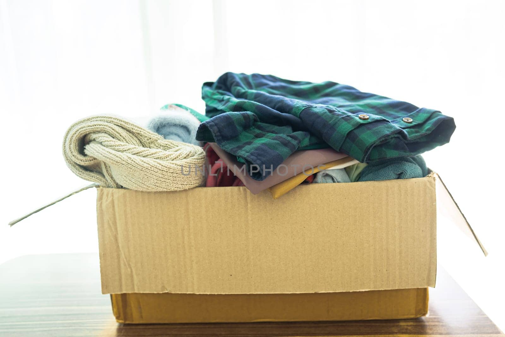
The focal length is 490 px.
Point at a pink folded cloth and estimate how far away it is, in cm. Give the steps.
Pixel: (282, 172)
Edge pixels: (231, 171), (347, 156)
Size in the image = sqrt((347 - 231)**2 + (171 - 156)**2) = 117 px
Real size ~ 14.0 cm
Depth = focal length * real size / size in the image = 490 * 14.0 / 117 = 58.6 cm
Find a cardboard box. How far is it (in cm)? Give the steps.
Pixel: (270, 252)
Edge pixels: (100, 258), (476, 237)
Size in the image = sqrt((476 - 100)**2 + (258 - 237)**2) = 377 px
Real size ~ 45.9 cm
Depth = focal length * real size / size in the image = 490 * 45.9 / 377 = 59.7 cm
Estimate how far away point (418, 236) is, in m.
0.60
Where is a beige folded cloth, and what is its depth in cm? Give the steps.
Pixel: (131, 156)
Edge pixels: (63, 141), (204, 176)
Size in the image = sqrt((204 - 63)**2 + (176 - 141)**2) = 145 px
Real size ~ 17.5 cm
Depth = focal length * real size / size in the image = 490 * 17.5 / 145 = 59.1 cm
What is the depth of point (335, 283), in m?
0.60
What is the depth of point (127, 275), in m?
0.61
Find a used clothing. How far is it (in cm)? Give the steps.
Pixel: (313, 121)
Edge pixels: (206, 113), (453, 131)
Size in the image = sqrt((453 - 206)**2 + (131 - 113)**2) = 248 px
Real size ~ 31.5 cm
Depth = focal length * real size / size in the image = 490 * 31.5 / 248 = 62.2 cm
